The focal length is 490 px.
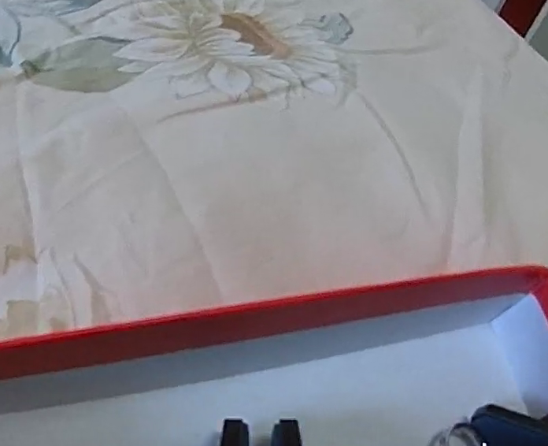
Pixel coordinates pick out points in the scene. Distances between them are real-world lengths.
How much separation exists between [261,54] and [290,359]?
0.171 meters

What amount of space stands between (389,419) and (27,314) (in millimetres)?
111

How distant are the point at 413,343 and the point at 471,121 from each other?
148mm

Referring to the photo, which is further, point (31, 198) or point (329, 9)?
point (329, 9)

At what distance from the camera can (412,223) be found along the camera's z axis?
0.587 ft

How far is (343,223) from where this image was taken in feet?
0.560

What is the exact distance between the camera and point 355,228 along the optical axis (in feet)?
0.559

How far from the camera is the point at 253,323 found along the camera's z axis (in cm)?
10.6

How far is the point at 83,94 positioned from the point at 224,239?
100 millimetres

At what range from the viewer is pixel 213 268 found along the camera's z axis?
0.480ft

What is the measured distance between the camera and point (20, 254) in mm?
134

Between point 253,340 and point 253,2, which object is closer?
point 253,340

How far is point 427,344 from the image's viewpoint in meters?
0.153

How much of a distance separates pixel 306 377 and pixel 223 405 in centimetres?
2.6

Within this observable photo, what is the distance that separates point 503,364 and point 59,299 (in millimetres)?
154

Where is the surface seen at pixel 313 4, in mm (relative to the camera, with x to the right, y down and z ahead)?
(28, -153, 312)

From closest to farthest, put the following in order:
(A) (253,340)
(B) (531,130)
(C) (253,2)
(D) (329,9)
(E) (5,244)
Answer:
(A) (253,340) → (E) (5,244) → (B) (531,130) → (C) (253,2) → (D) (329,9)

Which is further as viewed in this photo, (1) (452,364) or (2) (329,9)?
(2) (329,9)

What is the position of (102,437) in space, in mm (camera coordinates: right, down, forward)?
(-43, 52, 106)

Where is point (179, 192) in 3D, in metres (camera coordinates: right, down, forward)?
(-0.032, -0.011, 0.164)

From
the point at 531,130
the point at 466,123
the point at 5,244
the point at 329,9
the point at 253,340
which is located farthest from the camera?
the point at 329,9

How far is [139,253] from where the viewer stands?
14.3 centimetres

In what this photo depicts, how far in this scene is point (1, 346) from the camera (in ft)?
0.259
